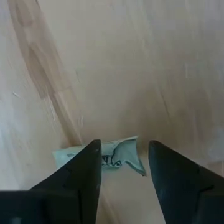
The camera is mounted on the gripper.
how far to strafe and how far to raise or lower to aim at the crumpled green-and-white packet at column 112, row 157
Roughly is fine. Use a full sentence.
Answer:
For the TCP to aim directly at the crumpled green-and-white packet at column 112, row 157, the required in-plane correction is 1cm to the left and 1cm down.
